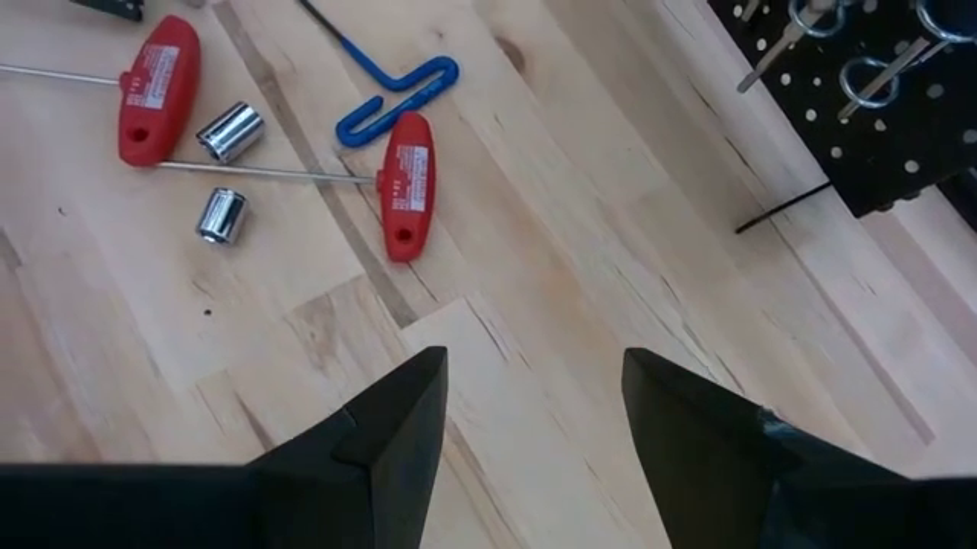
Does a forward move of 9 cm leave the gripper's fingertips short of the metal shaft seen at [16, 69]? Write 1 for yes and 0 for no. 1
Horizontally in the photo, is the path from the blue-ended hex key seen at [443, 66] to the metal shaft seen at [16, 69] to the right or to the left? Left
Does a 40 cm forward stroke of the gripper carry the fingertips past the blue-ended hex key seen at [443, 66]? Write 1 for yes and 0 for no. 1
